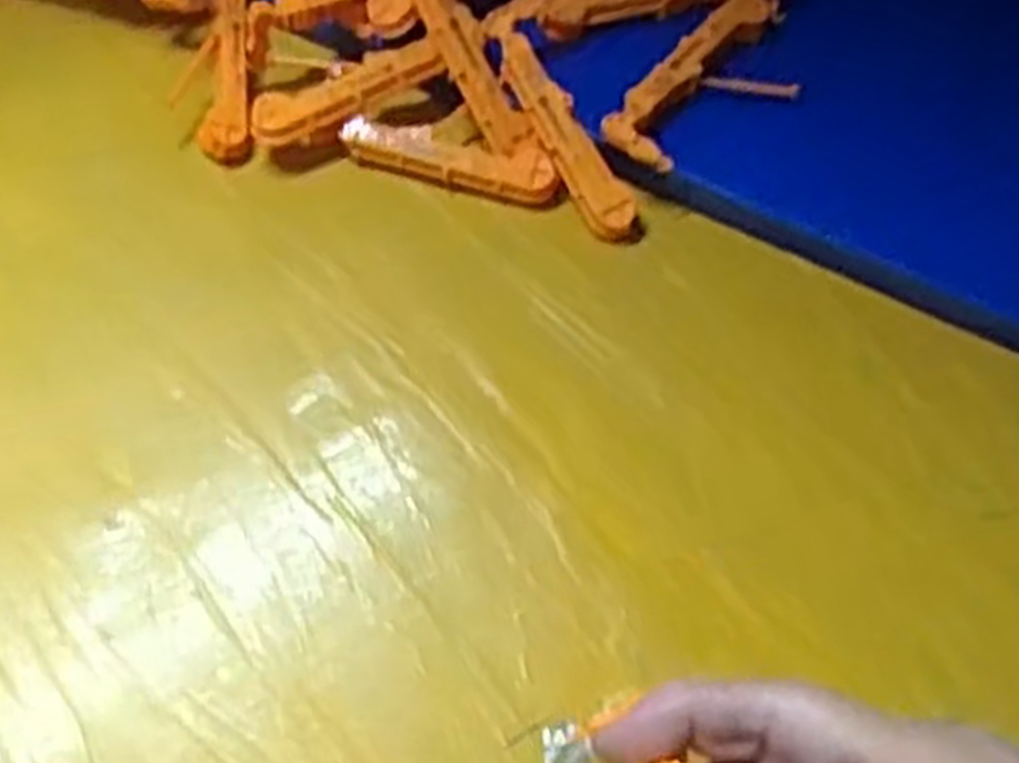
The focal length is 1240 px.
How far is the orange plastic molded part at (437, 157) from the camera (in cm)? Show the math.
Opposite edges: (340, 130), (562, 180)
Physical size ~ 8.8 cm
Apparent size = sqrt((562 - 340)**2 + (180 - 130)**2) = 228 px
Depth = focal length * physical size / apparent size = 1240 * 8.8 / 228 = 47.9 cm
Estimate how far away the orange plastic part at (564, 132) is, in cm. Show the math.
Opposite edges: (497, 36), (629, 238)
Physical size ~ 9.2 cm
Apparent size = sqrt((629 - 497)**2 + (238 - 36)**2) = 241 px
Depth = focal length * physical size / apparent size = 1240 * 9.2 / 241 = 47.3 cm
